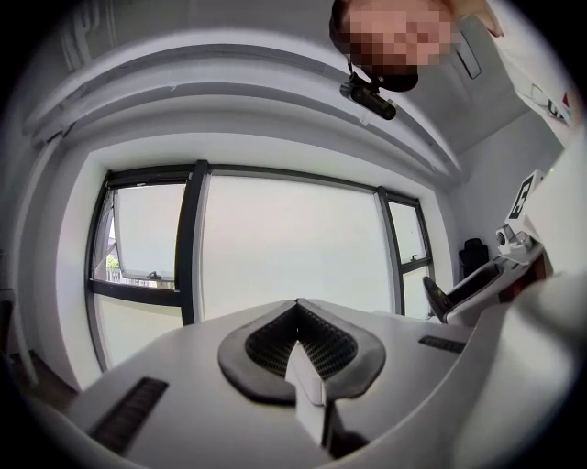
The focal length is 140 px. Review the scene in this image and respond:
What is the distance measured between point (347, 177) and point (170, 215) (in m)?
1.424

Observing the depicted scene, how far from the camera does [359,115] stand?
73.7 cm

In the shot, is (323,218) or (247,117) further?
(323,218)

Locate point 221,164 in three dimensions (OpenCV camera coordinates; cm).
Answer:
(-53.2, -50.3, 87.7)

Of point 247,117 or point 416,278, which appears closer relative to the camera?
point 247,117

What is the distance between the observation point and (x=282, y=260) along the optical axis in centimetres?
90.5

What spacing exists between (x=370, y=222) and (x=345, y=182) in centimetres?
45.1

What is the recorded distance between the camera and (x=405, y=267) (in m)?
1.200

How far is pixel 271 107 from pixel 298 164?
44.2cm

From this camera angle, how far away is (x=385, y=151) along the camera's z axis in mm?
1097

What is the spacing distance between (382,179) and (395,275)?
0.939 metres

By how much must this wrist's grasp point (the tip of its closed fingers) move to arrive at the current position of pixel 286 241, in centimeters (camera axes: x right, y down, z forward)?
(-6.5, 0.2, 83.8)

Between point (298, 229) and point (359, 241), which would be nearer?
point (298, 229)

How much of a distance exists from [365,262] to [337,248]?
311 mm

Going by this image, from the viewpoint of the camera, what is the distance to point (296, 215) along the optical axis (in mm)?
1022

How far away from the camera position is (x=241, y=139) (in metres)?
0.693

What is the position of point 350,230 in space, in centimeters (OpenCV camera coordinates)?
(48.4, -2.6, 114.9)

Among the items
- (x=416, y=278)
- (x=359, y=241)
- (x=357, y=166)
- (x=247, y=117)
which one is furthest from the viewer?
(x=416, y=278)

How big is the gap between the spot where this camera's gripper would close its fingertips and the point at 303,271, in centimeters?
84.8

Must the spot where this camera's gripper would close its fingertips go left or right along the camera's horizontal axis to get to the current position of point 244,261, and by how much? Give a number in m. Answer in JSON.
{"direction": "left", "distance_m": 0.324}

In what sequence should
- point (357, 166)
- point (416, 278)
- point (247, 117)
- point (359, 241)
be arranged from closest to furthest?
point (247, 117)
point (357, 166)
point (359, 241)
point (416, 278)

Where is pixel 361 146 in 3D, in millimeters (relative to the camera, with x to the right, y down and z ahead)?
(560, -733, 981)

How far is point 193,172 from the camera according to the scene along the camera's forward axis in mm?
771

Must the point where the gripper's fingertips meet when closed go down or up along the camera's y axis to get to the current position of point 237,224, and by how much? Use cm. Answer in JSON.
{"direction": "up", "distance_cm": 11.0}

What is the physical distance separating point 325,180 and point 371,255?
0.782m

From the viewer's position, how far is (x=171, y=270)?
660 millimetres

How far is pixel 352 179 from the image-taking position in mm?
1206
